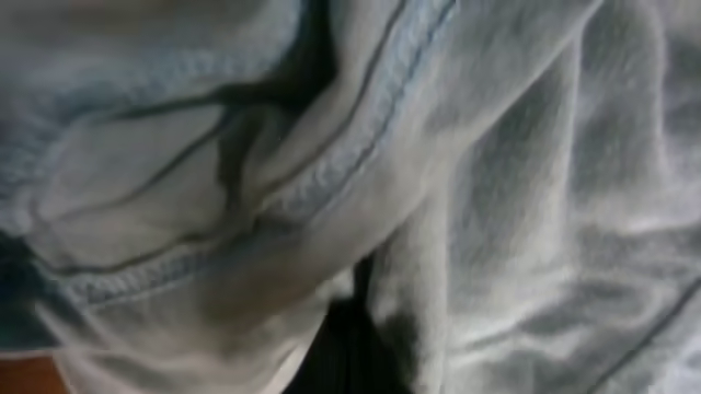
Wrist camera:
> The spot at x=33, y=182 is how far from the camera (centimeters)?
approx. 8.5 centimeters
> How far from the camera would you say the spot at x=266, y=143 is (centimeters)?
approx. 8.3 centimeters
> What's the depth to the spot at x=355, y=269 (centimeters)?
approx. 9.0 centimeters
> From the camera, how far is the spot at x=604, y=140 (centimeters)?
approx. 8.5 centimeters
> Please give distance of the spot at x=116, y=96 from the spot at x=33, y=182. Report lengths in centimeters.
approx. 3.1 centimeters
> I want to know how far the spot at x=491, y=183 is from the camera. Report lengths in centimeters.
approx. 8.6 centimeters
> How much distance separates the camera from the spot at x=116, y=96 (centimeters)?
approx. 8.1 centimeters
